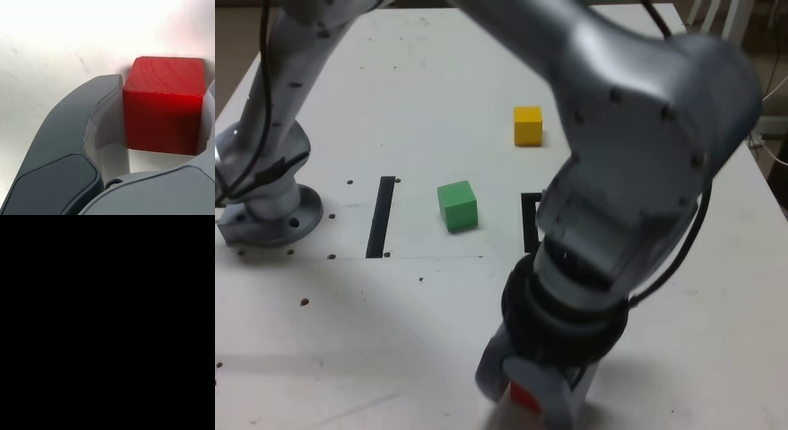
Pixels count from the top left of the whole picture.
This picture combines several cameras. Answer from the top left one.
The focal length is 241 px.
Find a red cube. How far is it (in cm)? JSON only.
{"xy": [163, 106], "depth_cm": 11.3}
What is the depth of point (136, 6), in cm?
13.7
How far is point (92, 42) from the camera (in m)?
0.157
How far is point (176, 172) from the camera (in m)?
0.062
